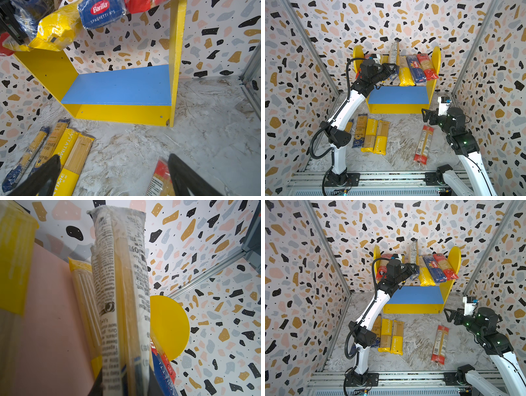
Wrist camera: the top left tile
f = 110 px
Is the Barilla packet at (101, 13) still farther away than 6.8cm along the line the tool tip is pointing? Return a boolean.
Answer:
true
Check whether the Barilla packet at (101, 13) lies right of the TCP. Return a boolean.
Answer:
false
